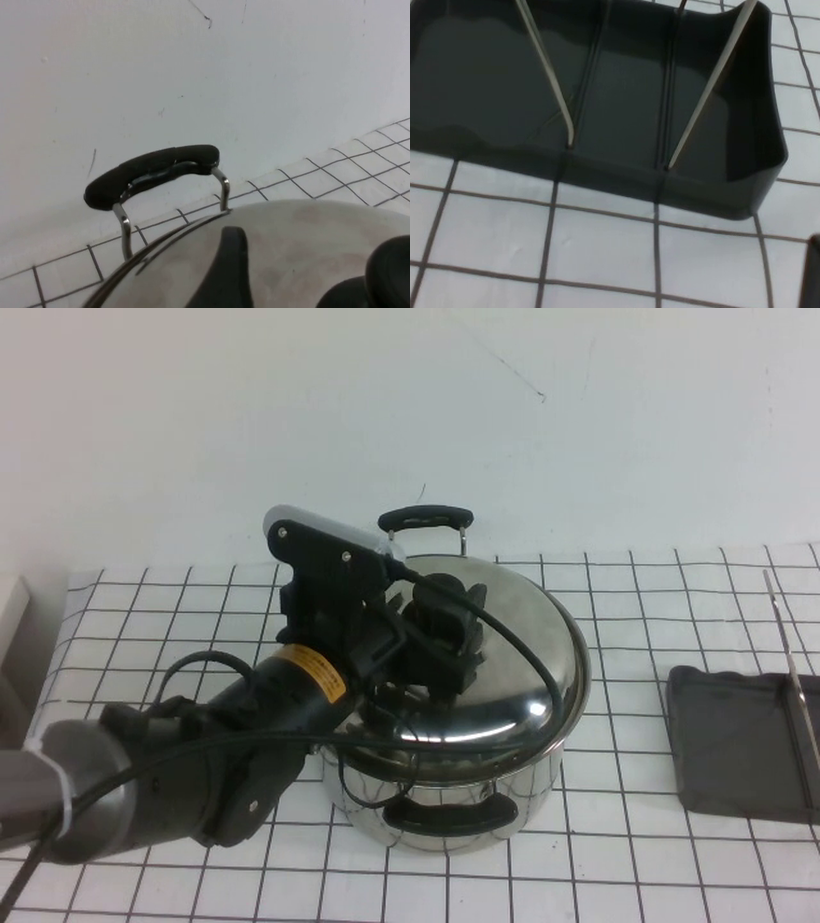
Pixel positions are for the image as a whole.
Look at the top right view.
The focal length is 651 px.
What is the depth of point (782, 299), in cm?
28.9
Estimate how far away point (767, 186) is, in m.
0.306
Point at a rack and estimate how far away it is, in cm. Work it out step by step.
Position in the image: (498, 71)
Opposite edges: (410, 6), (770, 27)
Size in the image = sqrt((770 - 410)^2 + (27 - 6)^2) = 361 px
Physical size ≈ 20.6 cm
Distance = focal length * physical size / size in the image = 651 * 20.6 / 361 = 37.1 cm
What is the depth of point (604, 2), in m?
0.401
